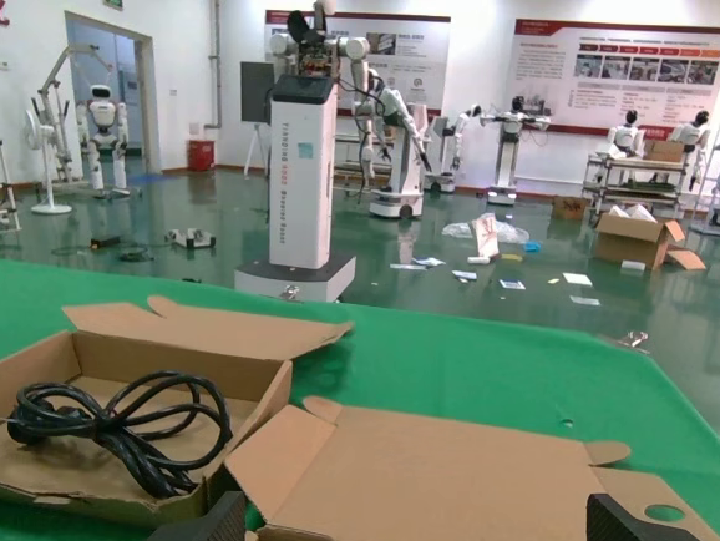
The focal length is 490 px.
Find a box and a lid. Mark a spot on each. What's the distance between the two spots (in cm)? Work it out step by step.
Box: at (122, 342), depth ≈ 51.3 cm
Lid: at (217, 330), depth ≈ 63.5 cm
Offset across the image ≈ 6.1 cm
Depth offset = 63.5 - 51.3 = 12.2 cm
Total distance = sqrt(offset across the image^2 + depth offset^2) = sqrt(6.1^2 + 12.2^2) = 13.6 cm
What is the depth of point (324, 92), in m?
2.362
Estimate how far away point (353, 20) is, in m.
6.440
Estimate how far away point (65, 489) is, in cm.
37.1
